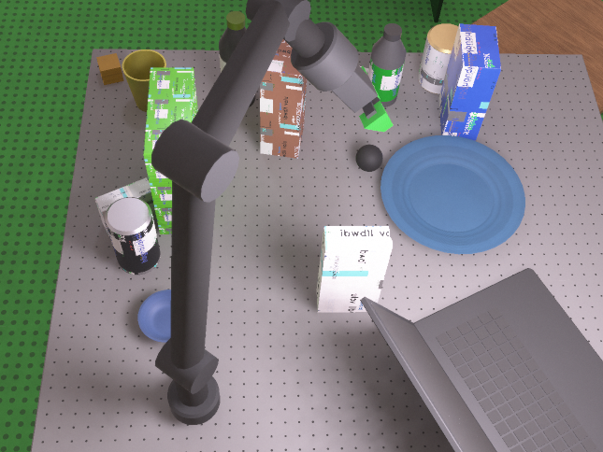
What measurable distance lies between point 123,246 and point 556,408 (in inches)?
26.02

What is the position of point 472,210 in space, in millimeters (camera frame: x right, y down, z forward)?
(284, -26, 1299)

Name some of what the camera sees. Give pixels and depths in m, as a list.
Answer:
- box (351, 266): 1.074 m
- plate (452, 194): 1.315 m
- laptop (518, 381): 1.128 m
- can (133, 235): 1.117 m

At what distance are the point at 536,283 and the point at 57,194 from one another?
1.623 m

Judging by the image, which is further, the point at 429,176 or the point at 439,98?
the point at 439,98

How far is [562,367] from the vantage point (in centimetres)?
114.3

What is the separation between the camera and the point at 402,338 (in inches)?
40.31

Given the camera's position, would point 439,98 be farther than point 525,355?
Yes

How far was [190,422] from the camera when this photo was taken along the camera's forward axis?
107.6 cm

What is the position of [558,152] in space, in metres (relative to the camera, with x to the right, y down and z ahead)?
(0.454, -0.130, 1.379)

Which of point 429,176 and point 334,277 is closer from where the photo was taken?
point 334,277

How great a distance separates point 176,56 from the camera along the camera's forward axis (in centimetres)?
146.6

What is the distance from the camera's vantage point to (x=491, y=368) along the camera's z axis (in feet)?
3.731

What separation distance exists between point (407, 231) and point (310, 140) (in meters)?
0.248

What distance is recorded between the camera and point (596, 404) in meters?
1.114

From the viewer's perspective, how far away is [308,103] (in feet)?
4.650

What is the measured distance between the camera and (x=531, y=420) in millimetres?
1098

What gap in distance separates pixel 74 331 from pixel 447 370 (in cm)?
54.7
